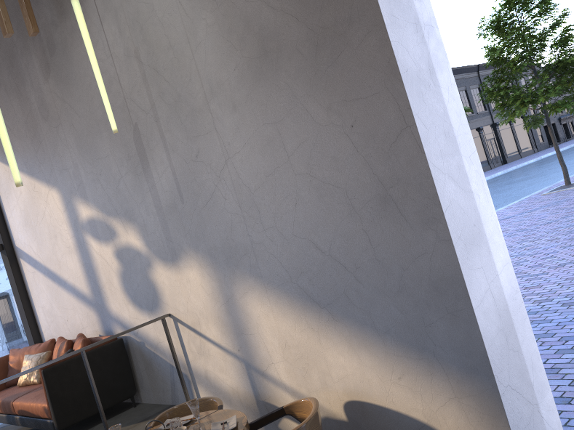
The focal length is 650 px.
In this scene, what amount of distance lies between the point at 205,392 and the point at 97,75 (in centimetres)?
277

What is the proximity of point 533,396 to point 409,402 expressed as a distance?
70 cm

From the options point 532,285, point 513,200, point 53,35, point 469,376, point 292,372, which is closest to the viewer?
point 469,376

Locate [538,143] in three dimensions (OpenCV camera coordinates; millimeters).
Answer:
(21079, -6005, 54138)

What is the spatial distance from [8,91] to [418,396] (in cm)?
552

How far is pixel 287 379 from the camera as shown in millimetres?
4687

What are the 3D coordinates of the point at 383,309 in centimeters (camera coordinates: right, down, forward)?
(57, 56, 387)

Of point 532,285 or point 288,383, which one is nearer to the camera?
point 288,383

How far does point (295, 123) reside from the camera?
4.03 meters

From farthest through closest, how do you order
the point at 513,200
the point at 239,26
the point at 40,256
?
the point at 513,200 > the point at 40,256 > the point at 239,26

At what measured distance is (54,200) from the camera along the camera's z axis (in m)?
6.80

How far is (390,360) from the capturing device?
3.93 m

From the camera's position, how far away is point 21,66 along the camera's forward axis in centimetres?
662

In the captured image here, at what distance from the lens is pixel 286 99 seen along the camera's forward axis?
404 cm

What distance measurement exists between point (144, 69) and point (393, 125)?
2.40 metres

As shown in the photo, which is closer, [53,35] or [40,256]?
[53,35]

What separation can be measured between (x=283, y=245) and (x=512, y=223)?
41.0 ft

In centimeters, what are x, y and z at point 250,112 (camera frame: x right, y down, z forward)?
(-24, -69, 430)

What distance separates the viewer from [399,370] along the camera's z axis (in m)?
3.89

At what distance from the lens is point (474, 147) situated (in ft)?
12.3

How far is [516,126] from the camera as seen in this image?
52005 millimetres

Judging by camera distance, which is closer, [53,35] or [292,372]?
[292,372]

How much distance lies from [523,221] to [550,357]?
10.1m
